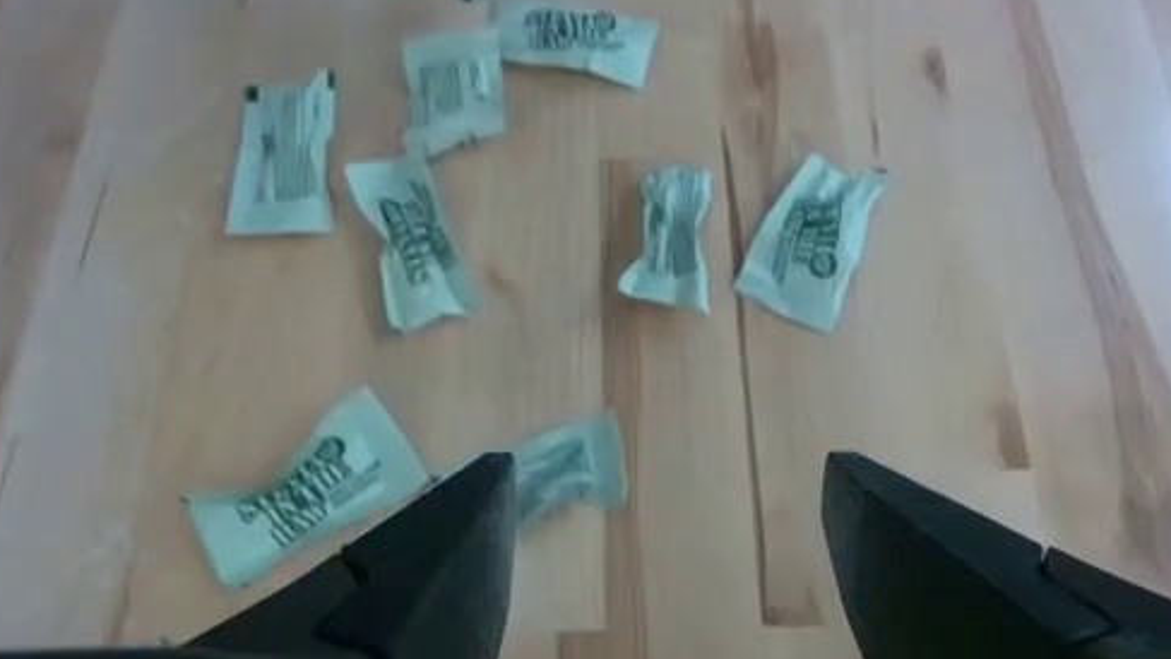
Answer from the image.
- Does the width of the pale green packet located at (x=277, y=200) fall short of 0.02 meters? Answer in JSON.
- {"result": false}
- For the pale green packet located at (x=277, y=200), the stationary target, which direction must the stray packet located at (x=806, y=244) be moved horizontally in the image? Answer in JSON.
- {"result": "left"}
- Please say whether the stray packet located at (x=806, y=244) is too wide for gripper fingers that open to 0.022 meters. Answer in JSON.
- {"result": true}
